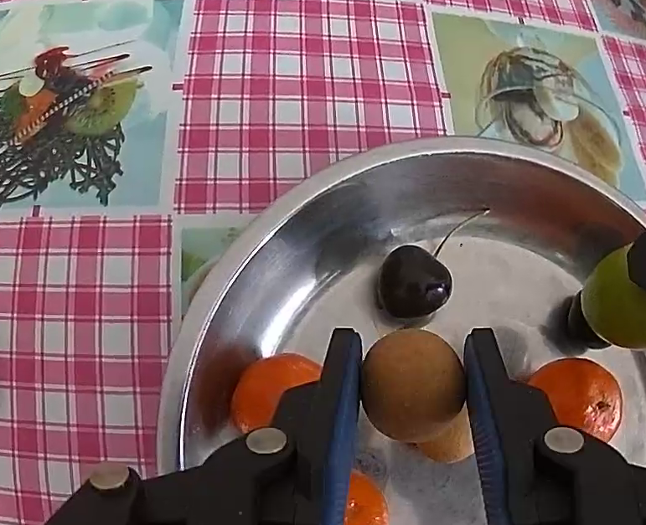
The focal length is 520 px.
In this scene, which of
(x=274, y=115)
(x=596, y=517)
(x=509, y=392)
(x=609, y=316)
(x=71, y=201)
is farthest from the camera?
(x=274, y=115)

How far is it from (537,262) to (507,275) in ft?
0.056

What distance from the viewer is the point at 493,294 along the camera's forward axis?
0.207 m

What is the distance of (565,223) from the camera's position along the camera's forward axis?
8.16 inches

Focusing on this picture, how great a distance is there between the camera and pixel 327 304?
0.196 metres

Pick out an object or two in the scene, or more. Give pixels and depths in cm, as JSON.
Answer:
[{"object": "brown longan", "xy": [412, 385], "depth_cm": 11.1}, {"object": "cherry", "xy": [412, 280], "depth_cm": 18.6}, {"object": "checked cloth", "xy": [276, 57], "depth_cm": 22.9}]

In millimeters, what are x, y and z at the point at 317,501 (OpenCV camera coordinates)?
(-2, 37, 74)

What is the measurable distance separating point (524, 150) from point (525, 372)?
93mm

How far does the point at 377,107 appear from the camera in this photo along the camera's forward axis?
0.230 m

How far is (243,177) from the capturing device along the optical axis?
210 mm

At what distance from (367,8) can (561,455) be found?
24.1 cm

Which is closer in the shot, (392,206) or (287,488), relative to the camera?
(287,488)

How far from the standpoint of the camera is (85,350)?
0.179 meters

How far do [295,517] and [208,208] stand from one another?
0.150 m

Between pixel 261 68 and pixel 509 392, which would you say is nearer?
pixel 509 392

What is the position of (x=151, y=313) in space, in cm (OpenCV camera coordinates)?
(-6.5, 2.0, 18.7)

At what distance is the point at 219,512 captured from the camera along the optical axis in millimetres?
68

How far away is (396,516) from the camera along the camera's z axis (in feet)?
0.574
